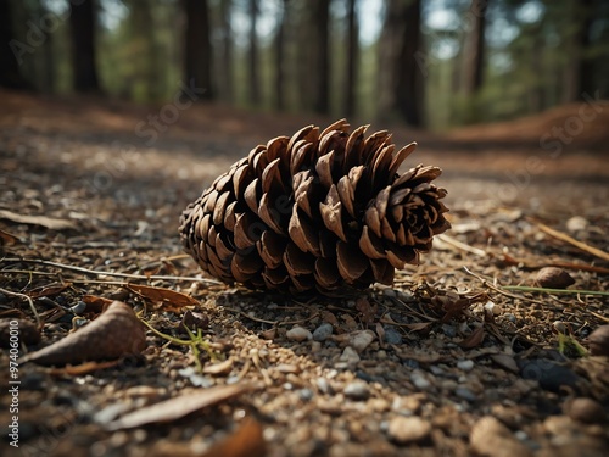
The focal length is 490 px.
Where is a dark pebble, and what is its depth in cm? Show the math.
Position in the image: (548, 374)
Endpoints: (519, 364), (576, 383)
Size in pixels = √((576 - 519)² + (383 - 364)²) = 60 px
True size ≈ 1.4 cm
Distance from the camera = focal length · true size / size in pixels = 490 · 1.4 / 60 = 11.4 cm
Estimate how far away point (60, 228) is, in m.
0.195
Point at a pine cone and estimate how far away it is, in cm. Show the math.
Position in the image: (316, 212)
Endpoints: (182, 234), (445, 195)
Size in pixels = √((445 - 182)² + (234 - 195)²) = 266 px
True size ≈ 7.5 cm
Distance from the camera = focal length · true size / size in pixels = 490 · 7.5 / 266 = 13.8 cm
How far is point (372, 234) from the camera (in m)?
0.131
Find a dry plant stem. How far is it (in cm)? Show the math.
Position in the image: (501, 289)
Endpoints: (462, 267), (542, 306)
Size in pixels = √((542 - 462)² + (306 - 267)²) = 89 px
True size ≈ 2.9 cm
Distance from the camera = focal length · true size / size in pixels = 490 · 2.9 / 89 = 16.0 cm
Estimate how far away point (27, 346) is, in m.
0.119
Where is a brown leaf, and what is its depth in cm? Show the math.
Position in the image: (179, 406)
Endpoints: (107, 428), (251, 384)
Size in pixels = √((251 - 107)² + (428 - 384)²) = 151 px
True size ≈ 3.1 cm
Distance from the camera = focal length · true size / size in pixels = 490 · 3.1 / 151 = 10.1 cm
